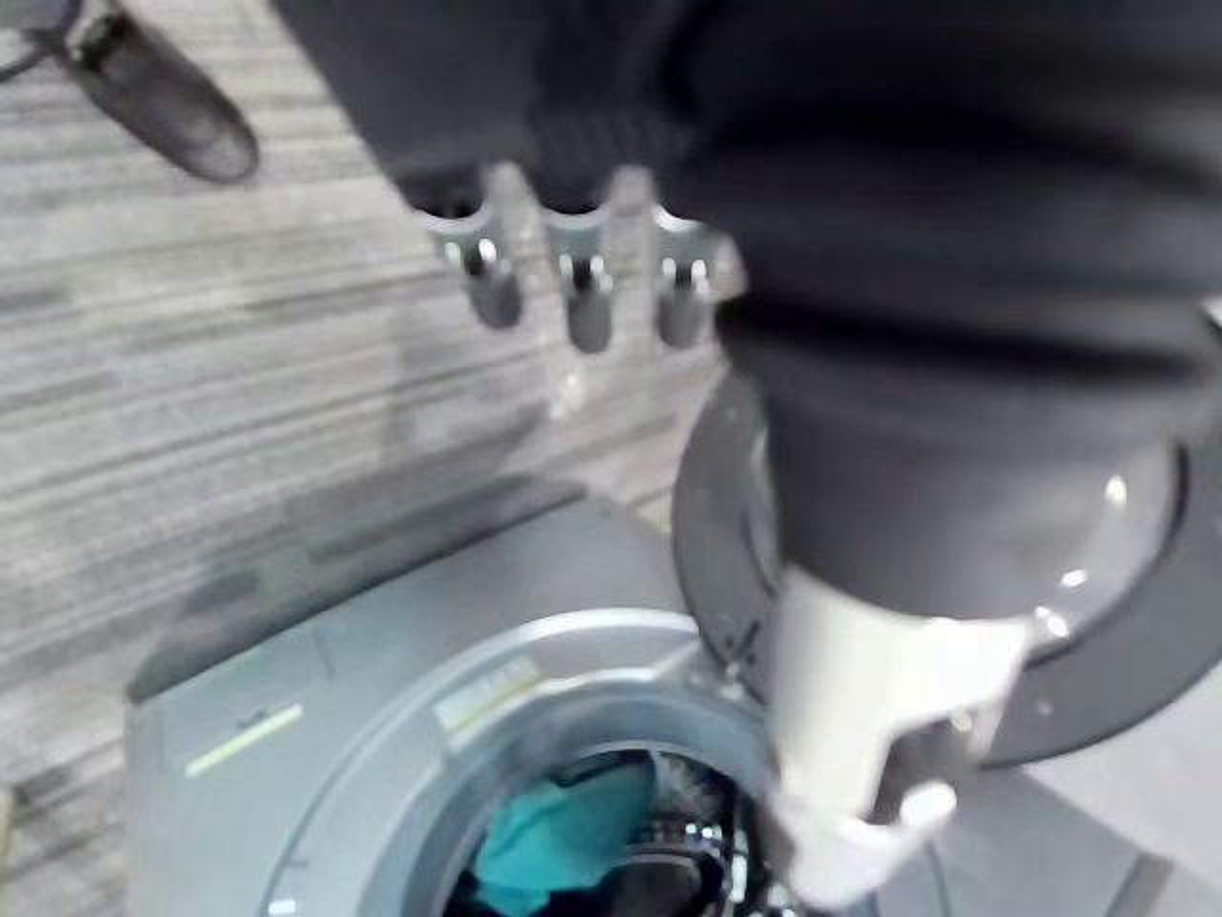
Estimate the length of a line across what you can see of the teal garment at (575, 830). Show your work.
True span ≈ 16.0 cm
Opposite edges: (474, 876), (652, 797)
Span in pixels = √((652 − 474)² + (876 − 797)²) = 195 px
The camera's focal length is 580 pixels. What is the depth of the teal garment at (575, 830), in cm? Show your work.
Depth = focal length × true span ÷ span in pixels = 580 × 16.0 ÷ 195 = 47.6 cm
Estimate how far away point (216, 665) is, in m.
0.577
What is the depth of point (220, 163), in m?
0.461
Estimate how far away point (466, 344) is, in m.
0.644
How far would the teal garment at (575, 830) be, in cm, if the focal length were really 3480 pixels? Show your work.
Depth = focal length × true span ÷ span in pixels = 3480 × 16.0 ÷ 195 = 285.5 cm
